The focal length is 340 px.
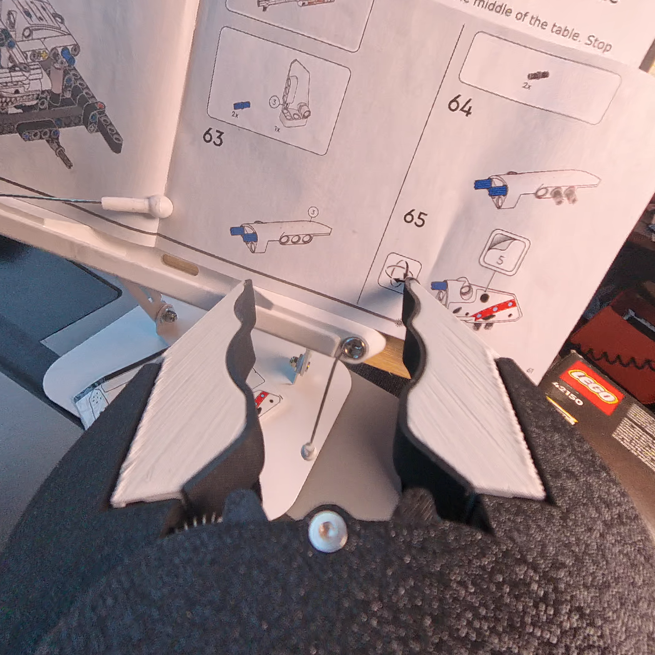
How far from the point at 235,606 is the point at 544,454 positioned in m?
0.06

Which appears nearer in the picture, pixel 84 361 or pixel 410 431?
pixel 410 431

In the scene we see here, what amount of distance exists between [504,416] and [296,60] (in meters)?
0.13

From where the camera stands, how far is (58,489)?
6.3 cm

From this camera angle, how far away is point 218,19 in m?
0.12

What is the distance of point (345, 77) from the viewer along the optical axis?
0.12 m

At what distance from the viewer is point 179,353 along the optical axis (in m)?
0.09

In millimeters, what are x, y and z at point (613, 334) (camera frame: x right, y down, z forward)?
(1260, 30, 1468)

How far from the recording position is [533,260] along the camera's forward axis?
0.13 metres

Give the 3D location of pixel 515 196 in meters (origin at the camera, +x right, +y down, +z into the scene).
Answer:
(0.071, -0.050, 0.124)

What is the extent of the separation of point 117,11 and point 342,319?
0.15 metres

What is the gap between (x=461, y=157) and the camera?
0.400ft

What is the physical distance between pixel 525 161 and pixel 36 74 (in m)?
0.20

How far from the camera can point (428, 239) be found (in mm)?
133

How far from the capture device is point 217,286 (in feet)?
0.49

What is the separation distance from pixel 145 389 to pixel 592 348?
193.4cm

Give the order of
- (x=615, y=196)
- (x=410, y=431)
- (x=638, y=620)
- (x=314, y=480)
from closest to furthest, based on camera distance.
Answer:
(x=638, y=620) → (x=410, y=431) → (x=615, y=196) → (x=314, y=480)

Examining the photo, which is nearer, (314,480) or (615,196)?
(615,196)

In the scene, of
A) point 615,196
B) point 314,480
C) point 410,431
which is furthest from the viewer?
point 314,480

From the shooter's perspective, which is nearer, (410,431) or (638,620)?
(638,620)

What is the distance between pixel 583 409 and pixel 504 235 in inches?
4.98

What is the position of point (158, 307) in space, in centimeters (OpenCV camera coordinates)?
(-14.3, -1.7, 28.6)

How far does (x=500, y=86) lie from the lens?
0.11 metres
